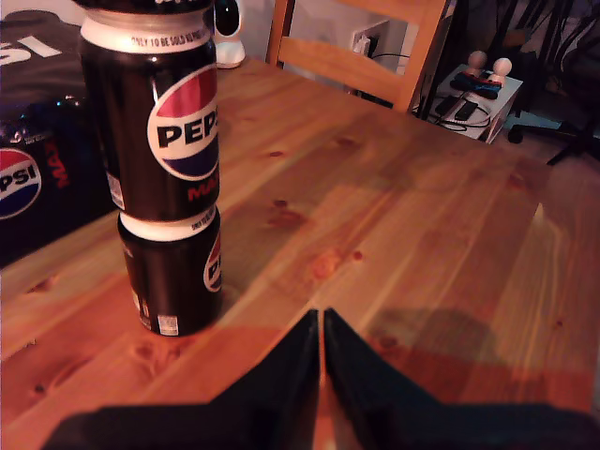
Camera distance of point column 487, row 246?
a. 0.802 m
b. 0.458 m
b
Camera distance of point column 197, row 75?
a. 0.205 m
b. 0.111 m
a
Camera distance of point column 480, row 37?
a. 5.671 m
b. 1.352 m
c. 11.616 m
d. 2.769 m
d
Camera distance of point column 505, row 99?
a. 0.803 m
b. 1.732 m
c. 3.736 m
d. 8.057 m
b
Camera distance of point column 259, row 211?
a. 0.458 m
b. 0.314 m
a
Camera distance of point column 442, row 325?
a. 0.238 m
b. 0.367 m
b
